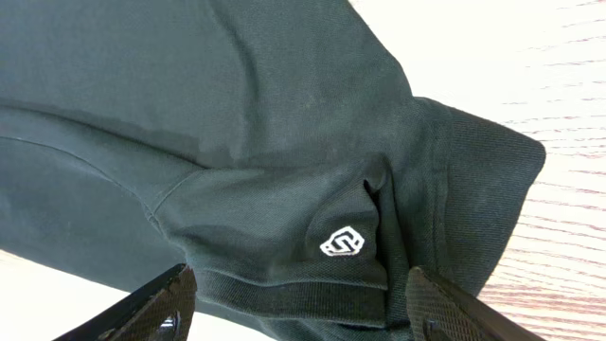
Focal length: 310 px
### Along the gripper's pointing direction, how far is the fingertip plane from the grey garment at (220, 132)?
0.140 m.

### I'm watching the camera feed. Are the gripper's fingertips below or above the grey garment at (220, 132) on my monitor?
Below.

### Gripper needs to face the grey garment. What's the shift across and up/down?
0.059 m to the left / 0.003 m up.

